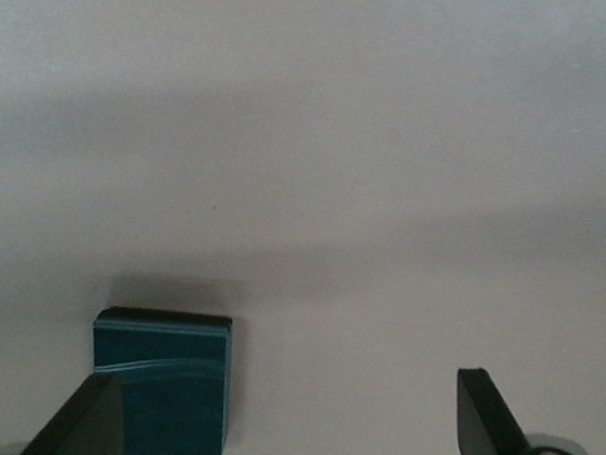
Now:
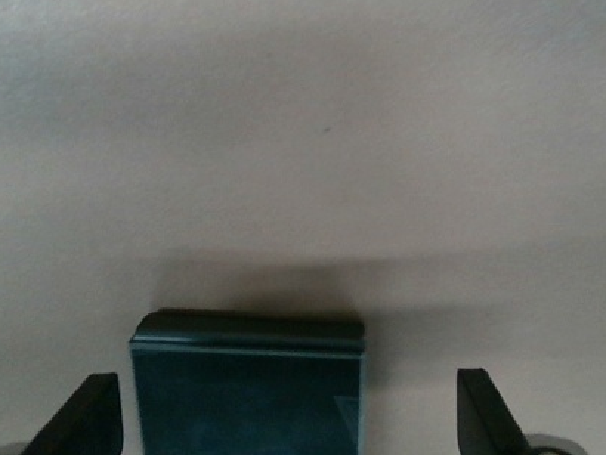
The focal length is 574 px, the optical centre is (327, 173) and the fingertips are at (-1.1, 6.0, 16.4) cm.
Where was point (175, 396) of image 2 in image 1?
[131, 374]
